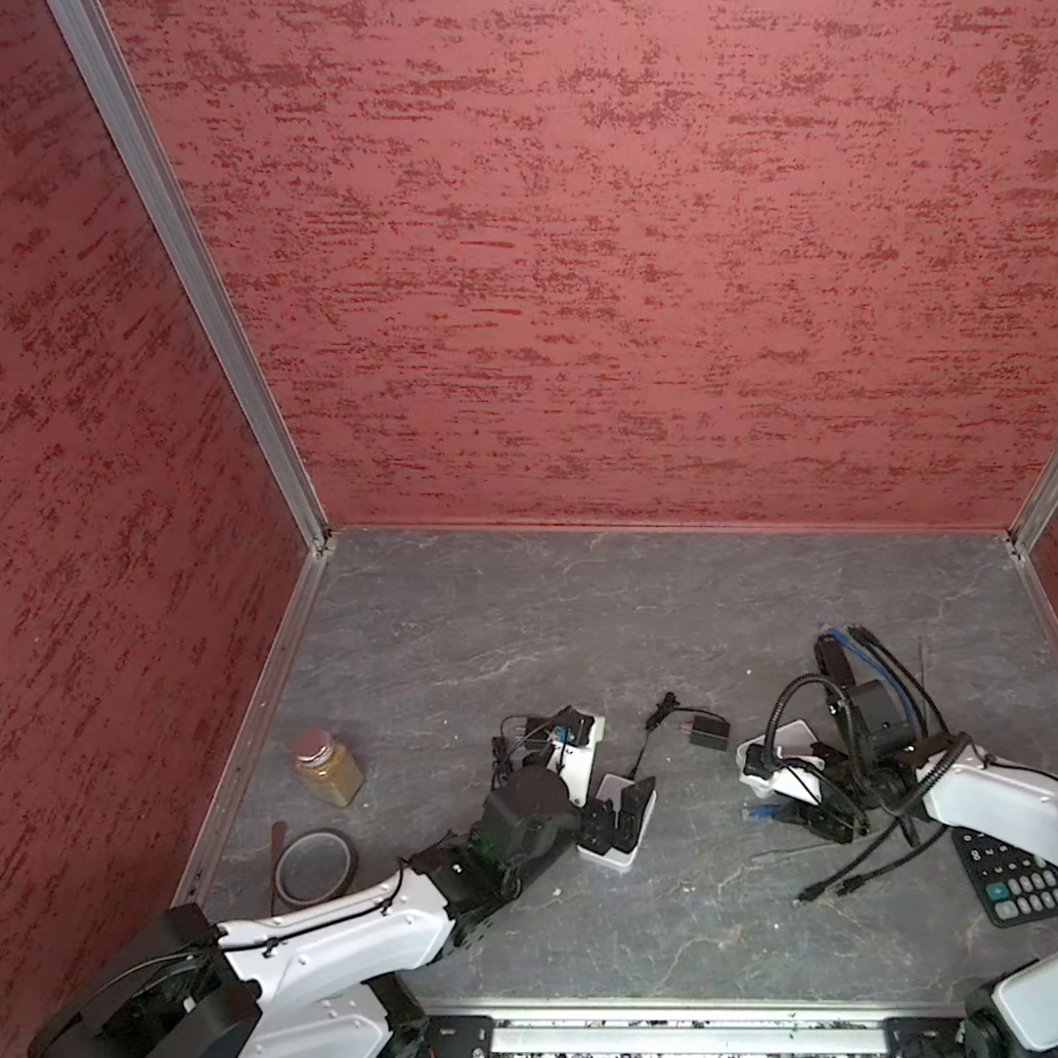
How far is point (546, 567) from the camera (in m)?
1.196
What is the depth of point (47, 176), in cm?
70.6
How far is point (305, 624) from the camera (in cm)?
112.9
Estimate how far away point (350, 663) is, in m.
1.068
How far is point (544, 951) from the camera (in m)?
0.823
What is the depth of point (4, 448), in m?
0.658
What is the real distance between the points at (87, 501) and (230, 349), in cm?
33.0
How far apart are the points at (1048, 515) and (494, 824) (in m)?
1.048
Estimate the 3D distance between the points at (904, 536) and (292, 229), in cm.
99.2
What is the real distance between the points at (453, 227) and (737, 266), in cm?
34.6
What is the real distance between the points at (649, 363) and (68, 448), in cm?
66.9
